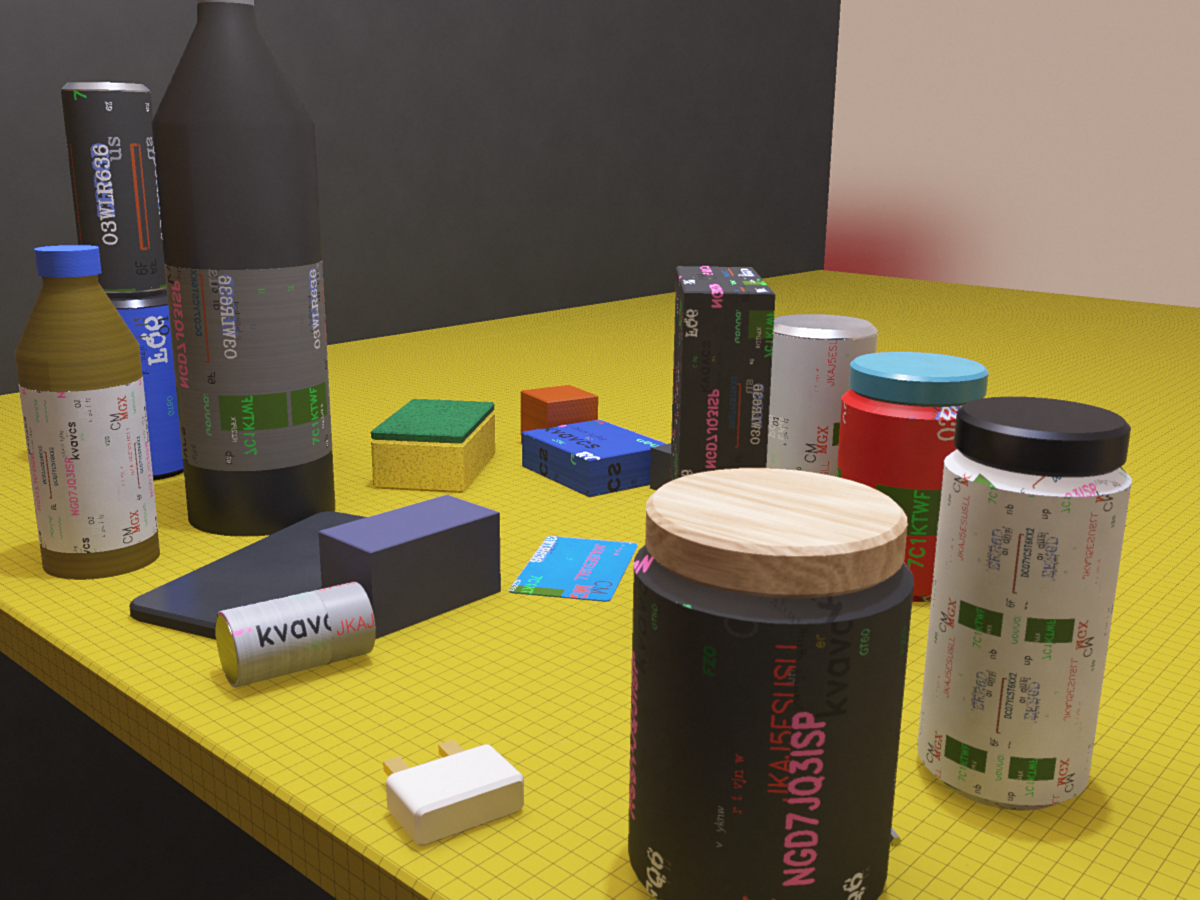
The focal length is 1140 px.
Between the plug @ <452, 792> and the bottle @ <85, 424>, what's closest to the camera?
the plug
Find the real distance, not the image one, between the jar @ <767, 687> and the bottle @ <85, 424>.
416 mm
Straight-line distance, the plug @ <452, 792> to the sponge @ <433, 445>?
381 mm
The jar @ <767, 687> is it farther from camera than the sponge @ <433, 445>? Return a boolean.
false
